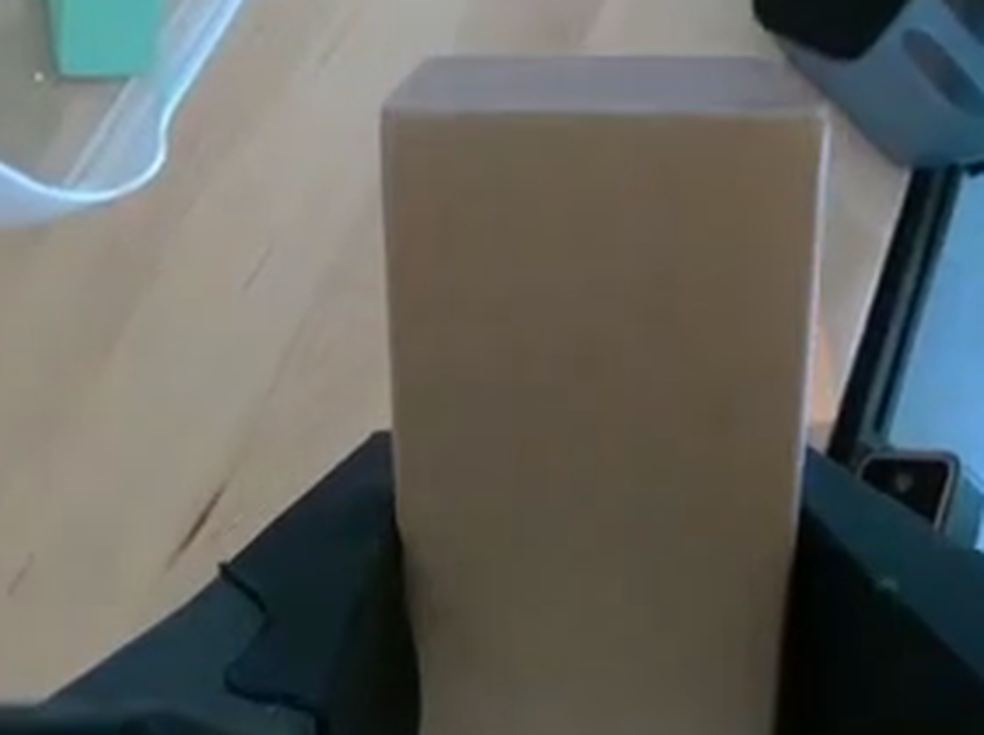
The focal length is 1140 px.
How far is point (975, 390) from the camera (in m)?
1.872
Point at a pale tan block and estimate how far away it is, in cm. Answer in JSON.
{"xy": [600, 425], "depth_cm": 8.1}
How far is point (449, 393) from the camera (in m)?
0.082
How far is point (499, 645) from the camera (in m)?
0.087
